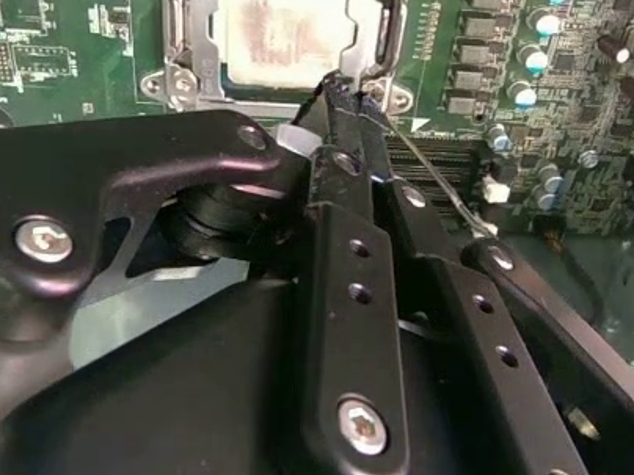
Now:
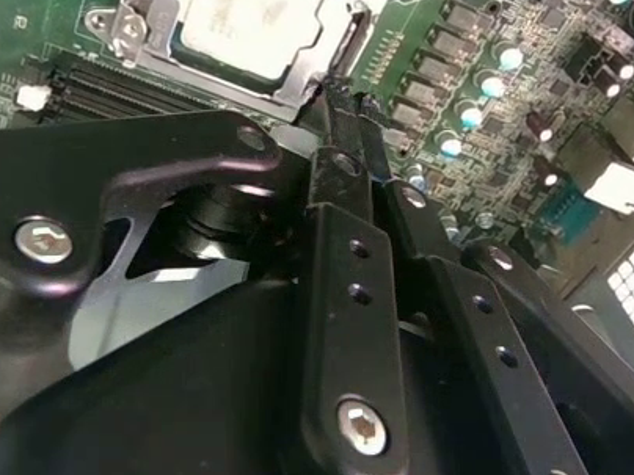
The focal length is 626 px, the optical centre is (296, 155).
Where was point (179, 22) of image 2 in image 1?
[222, 63]
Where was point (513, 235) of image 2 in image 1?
[625, 165]
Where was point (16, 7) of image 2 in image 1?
[80, 96]
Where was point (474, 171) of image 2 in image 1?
[560, 113]
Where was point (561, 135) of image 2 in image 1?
out of view
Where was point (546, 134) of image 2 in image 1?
[623, 54]
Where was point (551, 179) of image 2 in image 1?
out of view
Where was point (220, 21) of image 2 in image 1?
[259, 50]
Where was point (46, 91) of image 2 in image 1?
hidden
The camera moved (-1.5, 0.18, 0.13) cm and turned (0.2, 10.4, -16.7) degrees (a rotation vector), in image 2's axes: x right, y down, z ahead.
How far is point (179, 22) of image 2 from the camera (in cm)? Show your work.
Match in image 1: (222, 63)
Lens distortion: small
With the camera's turn undone = (222, 63) rotated by (-0.2, -10.4, 16.7) degrees = (136, 27)
Parallax in x = 136 - 179 = -43 px
Pixels from centre = 136 - 296 = -160 px
Depth = (focal length * move right - pixels from centre * move ahead) / parallax = (626 * (-1.5) - (-160) * 0.13) / (-43) = (-939 - (-20.8)) / (-43) = -918.2 / (-43) = 21.4 cm
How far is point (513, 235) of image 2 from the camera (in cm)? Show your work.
Match in image 1: (625, 165)
Lens distortion: small
With the camera's turn undone = (625, 165) rotated by (-0.2, -10.4, 16.7) degrees = (477, 238)
Parallax in x = 477 - 513 = -36 px
Pixels from centre = 477 - 296 = 181 px
Depth = (focal length * move right - pixels from centre * move ahead) / parallax = (626 * (-1.5) - 181 * 0.13) / (-36) = (-939 - 23.53) / (-36) = -962.53 / (-36) = 26.7 cm
